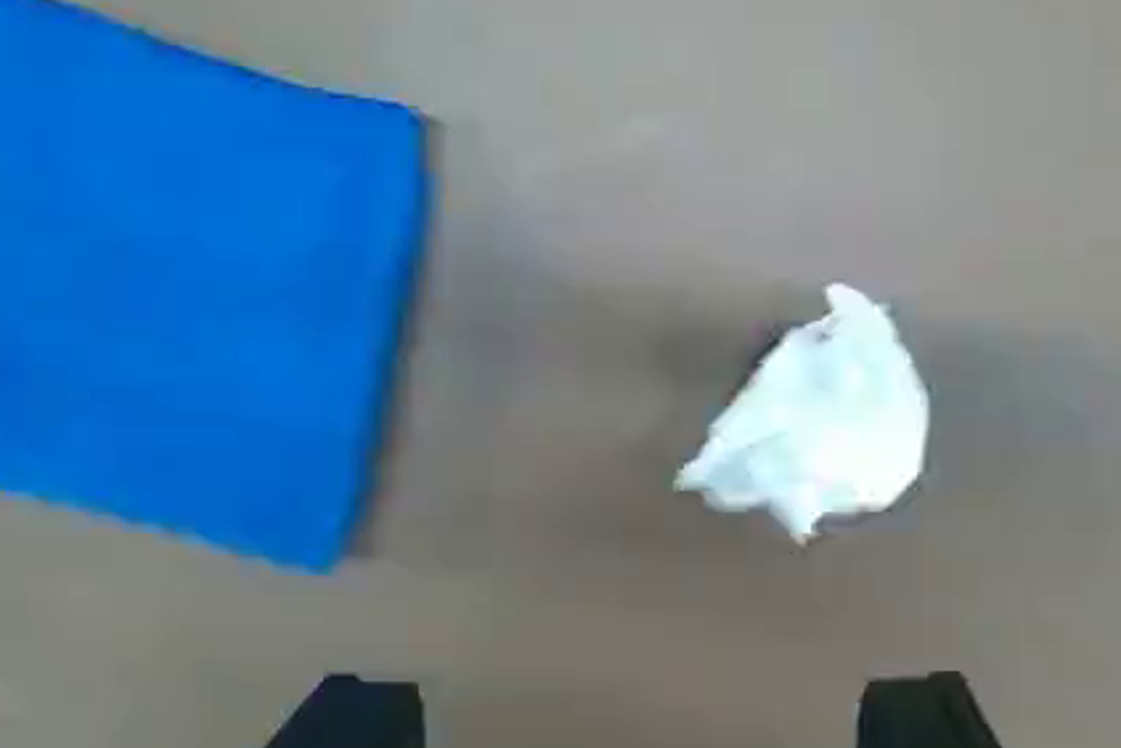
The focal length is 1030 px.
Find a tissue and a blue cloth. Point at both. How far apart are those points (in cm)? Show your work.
Tissue: at (817, 425), depth ≈ 39.6 cm
Blue cloth: at (149, 269), depth ≈ 37.8 cm
Gap across the image ≈ 25.6 cm
Depth gap = 39.6 - 37.8 = 1.8 cm
Straight-line distance = √(gap across the image² + depth gap²) = √(25.6² + 1.8²) = 25.7 cm
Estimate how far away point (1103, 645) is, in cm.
44.6
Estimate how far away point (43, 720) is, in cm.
44.1
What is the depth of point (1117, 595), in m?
0.442
